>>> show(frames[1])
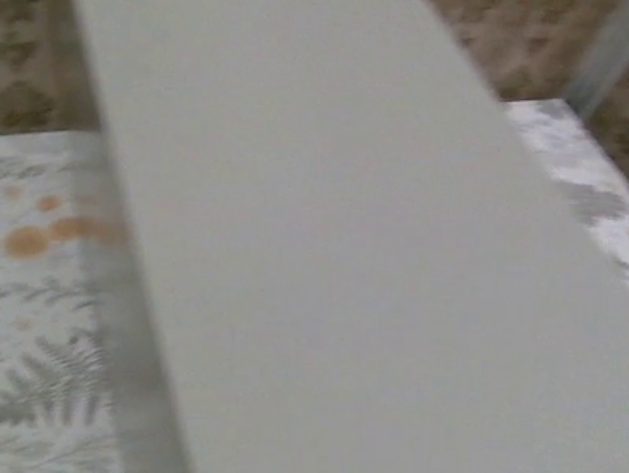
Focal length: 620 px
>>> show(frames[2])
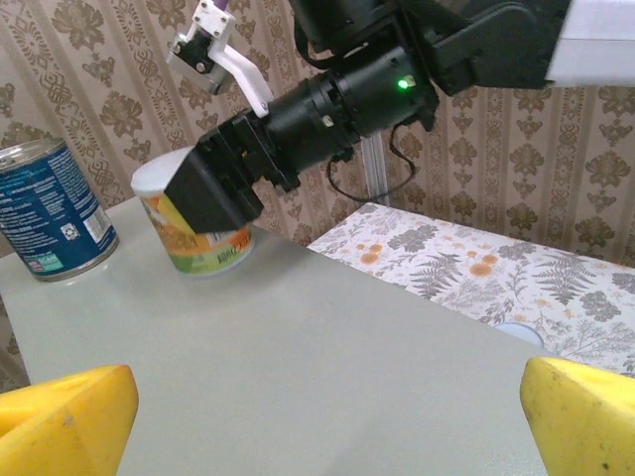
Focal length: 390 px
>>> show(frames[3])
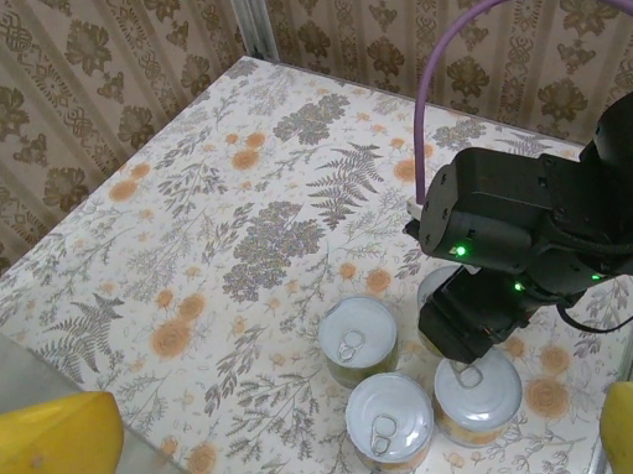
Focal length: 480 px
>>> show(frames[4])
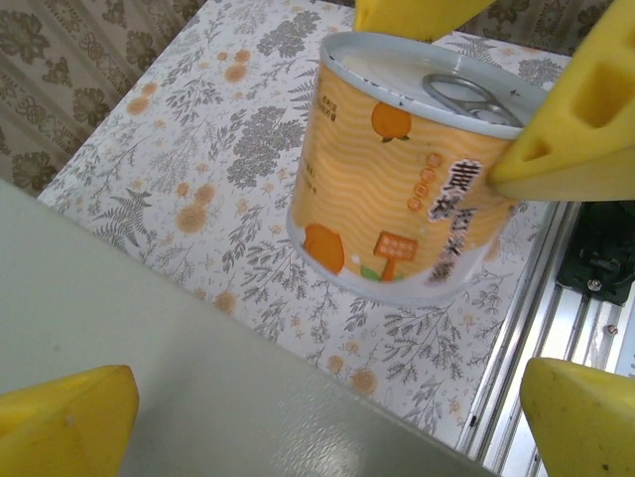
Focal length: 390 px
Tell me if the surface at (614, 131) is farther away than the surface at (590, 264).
no
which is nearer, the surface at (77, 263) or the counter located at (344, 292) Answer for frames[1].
the counter located at (344, 292)
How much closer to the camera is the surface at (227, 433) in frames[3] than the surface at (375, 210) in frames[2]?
58.1cm
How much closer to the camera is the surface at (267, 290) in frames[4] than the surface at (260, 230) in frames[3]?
12.9cm
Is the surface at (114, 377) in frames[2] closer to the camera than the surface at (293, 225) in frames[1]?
yes
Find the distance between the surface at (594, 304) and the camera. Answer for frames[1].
26.6cm
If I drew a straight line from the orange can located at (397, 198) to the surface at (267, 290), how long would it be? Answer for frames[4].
41.8cm
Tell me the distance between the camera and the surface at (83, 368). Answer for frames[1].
55.6cm
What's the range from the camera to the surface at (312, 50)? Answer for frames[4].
66.3cm
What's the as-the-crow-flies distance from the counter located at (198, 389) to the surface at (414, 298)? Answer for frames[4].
7.1cm
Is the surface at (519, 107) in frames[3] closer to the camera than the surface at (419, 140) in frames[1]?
no
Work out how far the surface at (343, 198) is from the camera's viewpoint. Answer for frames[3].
63.8cm
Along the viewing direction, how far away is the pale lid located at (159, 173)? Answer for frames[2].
28.7cm
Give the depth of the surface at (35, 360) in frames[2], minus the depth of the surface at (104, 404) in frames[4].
19.0cm
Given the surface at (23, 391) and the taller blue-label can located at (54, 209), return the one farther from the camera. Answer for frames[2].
the taller blue-label can located at (54, 209)
